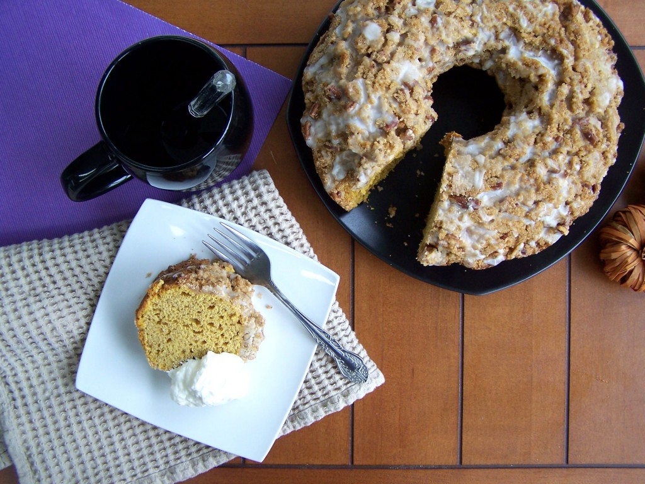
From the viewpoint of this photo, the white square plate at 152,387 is 614 millimeters away.
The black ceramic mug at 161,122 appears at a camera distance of 554 millimeters.
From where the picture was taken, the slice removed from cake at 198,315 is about 598 millimeters away.
